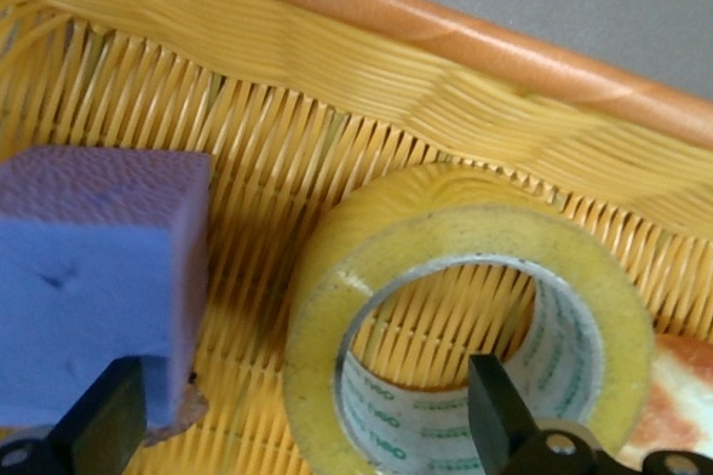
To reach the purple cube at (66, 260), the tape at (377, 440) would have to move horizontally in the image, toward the left.
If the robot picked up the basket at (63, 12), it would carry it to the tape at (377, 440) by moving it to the right in the frame.
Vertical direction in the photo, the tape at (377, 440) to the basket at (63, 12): up.
